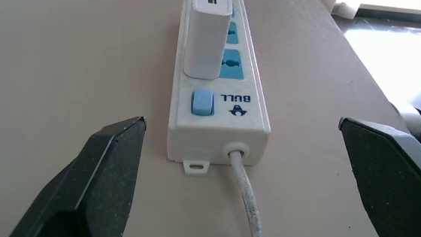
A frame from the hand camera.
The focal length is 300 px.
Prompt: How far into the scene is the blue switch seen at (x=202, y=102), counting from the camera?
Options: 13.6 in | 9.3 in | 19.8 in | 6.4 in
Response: 6.4 in

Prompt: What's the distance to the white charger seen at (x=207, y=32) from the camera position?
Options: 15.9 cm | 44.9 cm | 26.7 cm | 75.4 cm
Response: 15.9 cm

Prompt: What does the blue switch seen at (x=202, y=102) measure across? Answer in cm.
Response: 1.2 cm

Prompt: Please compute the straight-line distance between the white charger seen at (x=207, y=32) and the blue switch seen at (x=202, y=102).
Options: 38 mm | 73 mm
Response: 38 mm

